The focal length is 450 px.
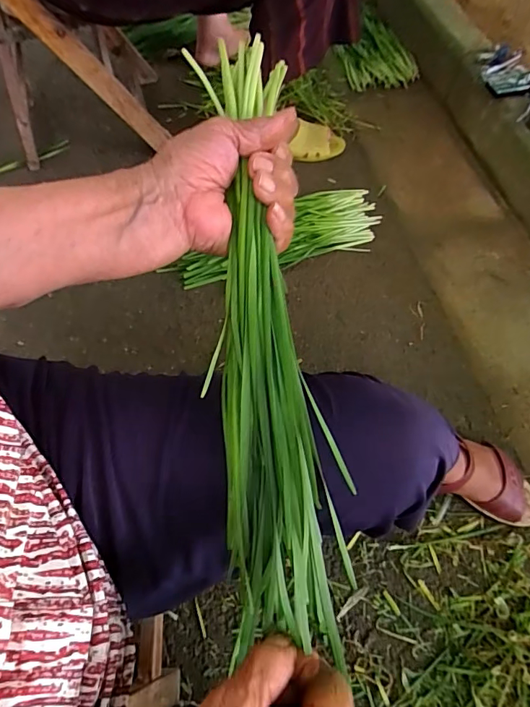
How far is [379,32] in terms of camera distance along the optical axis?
1.40 meters

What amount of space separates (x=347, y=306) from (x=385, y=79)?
797 millimetres

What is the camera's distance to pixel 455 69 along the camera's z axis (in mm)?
1187

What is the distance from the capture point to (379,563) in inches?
25.55

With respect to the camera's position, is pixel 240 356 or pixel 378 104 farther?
pixel 378 104

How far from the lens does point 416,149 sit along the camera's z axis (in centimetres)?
111.0

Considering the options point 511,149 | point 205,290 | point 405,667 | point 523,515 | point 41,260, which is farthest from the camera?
point 511,149

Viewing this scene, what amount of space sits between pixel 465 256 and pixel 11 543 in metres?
0.95

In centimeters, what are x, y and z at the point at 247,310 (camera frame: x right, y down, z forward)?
(-1.1, -2.7, 28.6)

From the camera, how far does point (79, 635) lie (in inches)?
8.79

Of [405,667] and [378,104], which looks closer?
[405,667]

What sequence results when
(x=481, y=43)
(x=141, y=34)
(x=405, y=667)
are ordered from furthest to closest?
(x=141, y=34)
(x=481, y=43)
(x=405, y=667)

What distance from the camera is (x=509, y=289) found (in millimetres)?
907

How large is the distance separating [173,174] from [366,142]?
1016mm

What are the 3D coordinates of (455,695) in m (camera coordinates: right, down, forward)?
(0.243, 0.436, 0.572)

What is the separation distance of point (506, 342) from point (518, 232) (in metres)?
0.29

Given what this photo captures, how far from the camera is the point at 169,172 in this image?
281 millimetres

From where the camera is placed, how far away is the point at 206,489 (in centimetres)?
30.7

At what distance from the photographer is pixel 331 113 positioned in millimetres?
1190

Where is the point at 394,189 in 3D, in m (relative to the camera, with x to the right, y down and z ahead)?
(0.300, -0.378, 1.035)

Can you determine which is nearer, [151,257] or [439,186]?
[151,257]

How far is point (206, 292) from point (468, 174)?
2.250 feet

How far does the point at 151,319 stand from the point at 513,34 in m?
1.30
